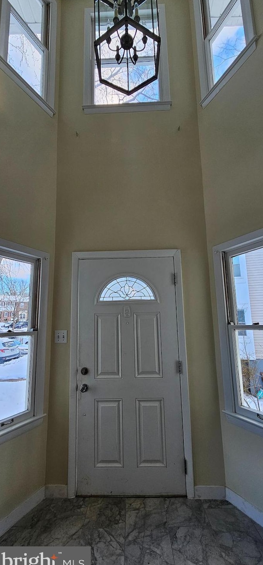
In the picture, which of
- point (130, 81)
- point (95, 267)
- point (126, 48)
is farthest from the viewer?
point (95, 267)

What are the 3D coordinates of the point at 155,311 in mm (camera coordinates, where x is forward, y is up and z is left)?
(2265, -252, -212)

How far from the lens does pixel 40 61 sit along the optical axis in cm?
258

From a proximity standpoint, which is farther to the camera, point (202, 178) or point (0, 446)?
point (202, 178)

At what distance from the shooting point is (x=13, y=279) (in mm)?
2058

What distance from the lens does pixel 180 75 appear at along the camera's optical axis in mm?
2620

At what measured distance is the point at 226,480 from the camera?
6.78ft

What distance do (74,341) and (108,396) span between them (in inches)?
21.5

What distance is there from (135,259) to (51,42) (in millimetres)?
2464

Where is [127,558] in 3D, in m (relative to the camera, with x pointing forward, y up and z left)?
(1.57, -1.66, 0.02)

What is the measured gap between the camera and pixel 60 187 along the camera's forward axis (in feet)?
8.20

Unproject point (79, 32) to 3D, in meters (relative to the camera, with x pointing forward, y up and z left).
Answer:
(2.77, 2.70, 0.56)

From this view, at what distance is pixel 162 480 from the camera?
2.08 m

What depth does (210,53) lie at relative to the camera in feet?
8.24

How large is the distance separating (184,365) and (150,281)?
2.54 feet

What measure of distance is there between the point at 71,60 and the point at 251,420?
149 inches

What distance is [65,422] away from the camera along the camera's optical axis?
2.19 m

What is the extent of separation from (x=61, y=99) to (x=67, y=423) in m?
3.11

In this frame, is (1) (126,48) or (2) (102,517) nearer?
(1) (126,48)

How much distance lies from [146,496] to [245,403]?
1083mm

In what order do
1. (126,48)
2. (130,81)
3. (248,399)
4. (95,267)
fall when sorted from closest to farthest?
1. (126,48)
2. (130,81)
3. (248,399)
4. (95,267)

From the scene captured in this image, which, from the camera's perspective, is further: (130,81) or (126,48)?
(130,81)

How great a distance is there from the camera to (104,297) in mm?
2313
